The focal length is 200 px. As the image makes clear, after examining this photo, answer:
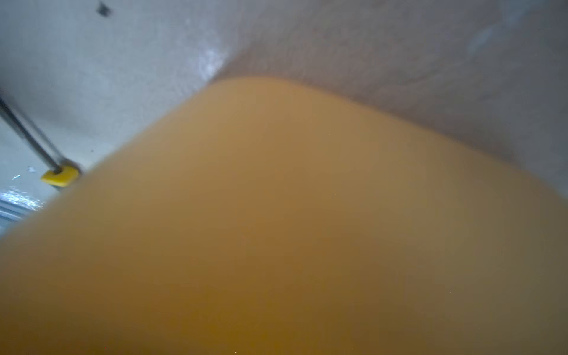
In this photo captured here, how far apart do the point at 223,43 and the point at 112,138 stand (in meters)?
0.079

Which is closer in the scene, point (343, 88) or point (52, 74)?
point (343, 88)

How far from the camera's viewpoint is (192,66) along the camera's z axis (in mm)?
62

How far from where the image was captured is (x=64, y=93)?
8.2 cm

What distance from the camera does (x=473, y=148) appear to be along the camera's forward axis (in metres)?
0.061

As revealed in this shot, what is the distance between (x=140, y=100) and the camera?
0.077 meters

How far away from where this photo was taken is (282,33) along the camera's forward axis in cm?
5.0

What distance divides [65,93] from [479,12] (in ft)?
0.446

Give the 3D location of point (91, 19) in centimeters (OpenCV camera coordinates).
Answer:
(-5.7, -4.4, 6.0)

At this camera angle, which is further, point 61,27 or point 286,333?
point 61,27

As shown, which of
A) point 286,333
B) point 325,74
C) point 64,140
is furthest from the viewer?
point 64,140

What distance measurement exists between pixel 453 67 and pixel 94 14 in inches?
3.91

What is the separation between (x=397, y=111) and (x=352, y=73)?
18 millimetres

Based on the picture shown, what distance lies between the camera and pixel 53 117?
0.306 ft

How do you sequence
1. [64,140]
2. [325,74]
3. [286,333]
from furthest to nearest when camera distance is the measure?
[64,140] > [325,74] > [286,333]

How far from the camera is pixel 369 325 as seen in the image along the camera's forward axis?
0.109 feet

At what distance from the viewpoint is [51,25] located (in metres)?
0.064

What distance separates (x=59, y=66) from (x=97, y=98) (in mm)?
13

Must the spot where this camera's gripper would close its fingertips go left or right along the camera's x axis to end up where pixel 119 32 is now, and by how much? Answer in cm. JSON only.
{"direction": "left", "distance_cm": 5.0}

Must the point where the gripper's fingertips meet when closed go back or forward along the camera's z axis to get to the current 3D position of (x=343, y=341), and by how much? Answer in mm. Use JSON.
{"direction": "back", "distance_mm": 64}

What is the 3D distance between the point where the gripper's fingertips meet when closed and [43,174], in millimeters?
151

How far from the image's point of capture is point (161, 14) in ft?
0.179

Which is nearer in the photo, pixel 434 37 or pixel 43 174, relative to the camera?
pixel 434 37

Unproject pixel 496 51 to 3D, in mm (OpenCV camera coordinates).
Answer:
(49, -26, 45)

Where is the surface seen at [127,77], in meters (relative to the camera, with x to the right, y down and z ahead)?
(-0.055, -0.033, 0.071)

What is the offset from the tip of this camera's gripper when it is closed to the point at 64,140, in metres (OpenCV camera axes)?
(-0.115, -0.068, 0.010)
